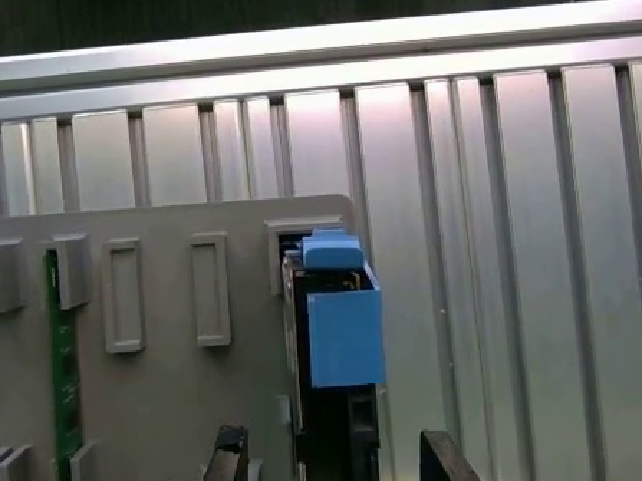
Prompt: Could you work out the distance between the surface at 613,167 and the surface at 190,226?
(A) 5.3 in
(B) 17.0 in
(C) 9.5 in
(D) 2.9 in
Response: (C)

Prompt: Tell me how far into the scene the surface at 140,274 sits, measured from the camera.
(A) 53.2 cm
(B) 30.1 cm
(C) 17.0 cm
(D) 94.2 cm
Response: (B)

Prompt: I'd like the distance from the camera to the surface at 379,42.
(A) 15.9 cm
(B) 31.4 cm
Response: (B)

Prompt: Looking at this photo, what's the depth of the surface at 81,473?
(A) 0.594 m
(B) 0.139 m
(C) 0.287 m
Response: (C)

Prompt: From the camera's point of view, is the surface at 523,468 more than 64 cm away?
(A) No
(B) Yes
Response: (A)

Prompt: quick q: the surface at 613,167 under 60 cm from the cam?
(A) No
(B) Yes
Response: (B)

